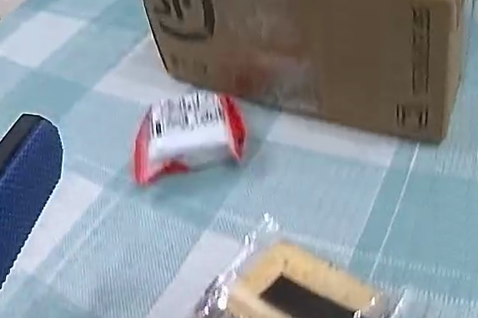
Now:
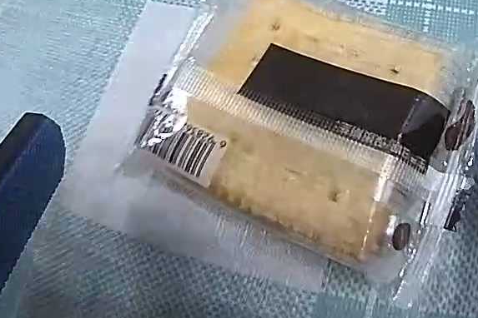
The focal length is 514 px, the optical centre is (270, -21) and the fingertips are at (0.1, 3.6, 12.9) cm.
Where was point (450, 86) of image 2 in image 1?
[376, 312]
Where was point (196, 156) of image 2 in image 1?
out of view
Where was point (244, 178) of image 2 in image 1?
out of view
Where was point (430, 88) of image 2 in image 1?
[364, 312]
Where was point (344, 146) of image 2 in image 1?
out of view
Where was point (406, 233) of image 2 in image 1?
out of view
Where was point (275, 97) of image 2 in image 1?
[277, 301]
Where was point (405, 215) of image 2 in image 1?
out of view
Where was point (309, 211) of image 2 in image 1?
out of view
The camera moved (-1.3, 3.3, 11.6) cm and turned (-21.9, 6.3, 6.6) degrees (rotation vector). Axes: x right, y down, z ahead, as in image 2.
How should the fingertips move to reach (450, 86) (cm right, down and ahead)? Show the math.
Same point in image 1: (376, 312)
Lens distortion: too large to triangulate
Depth ~ 13.1 cm
Right of the camera ~ 4.8 cm
Down from the camera ~ 2.9 cm
Offset = (right, down, depth) - fingertips = (4.8, 2.9, 13.1) - (0.1, 3.6, 12.9) = (4.7, -0.7, 0.2) cm
Would closing now pinch that exact spot? maybe
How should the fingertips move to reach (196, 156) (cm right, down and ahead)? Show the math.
Same point in image 1: out of view, so can't triangulate
Depth ~ 12.8 cm
Right of the camera ~ -2.0 cm
Down from the camera ~ 4.7 cm
Offset = (right, down, depth) - fingertips = (-2.0, 4.7, 12.8) - (0.1, 3.6, 12.9) = (-2.1, 1.1, -0.1) cm
Would closing now pinch that exact spot? maybe
